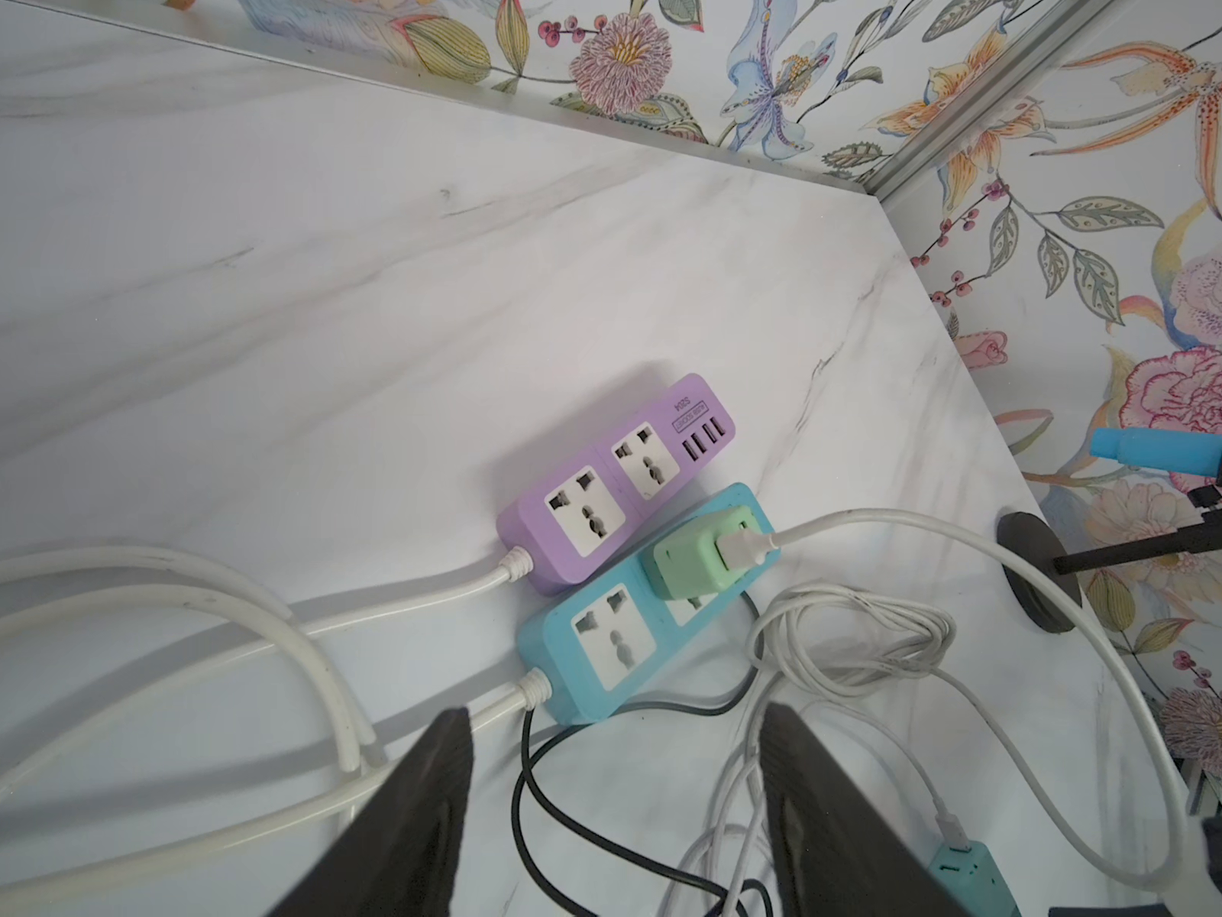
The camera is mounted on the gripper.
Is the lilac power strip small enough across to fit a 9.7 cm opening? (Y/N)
Y
